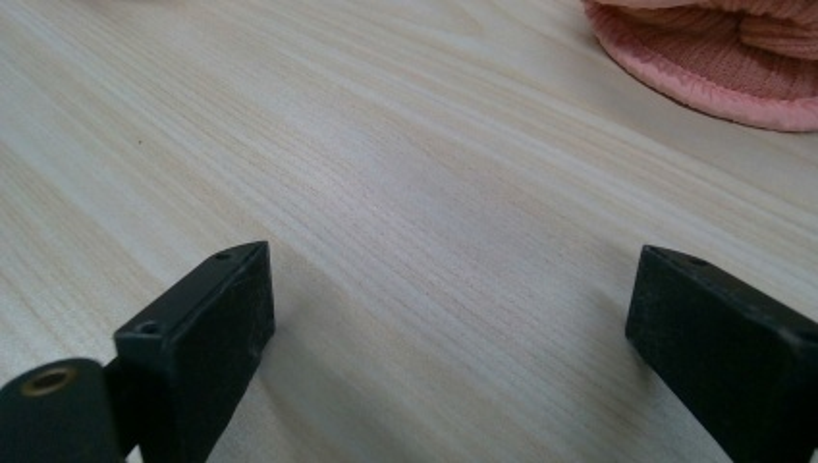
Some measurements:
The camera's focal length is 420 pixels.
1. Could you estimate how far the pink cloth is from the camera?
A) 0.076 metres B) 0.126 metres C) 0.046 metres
B
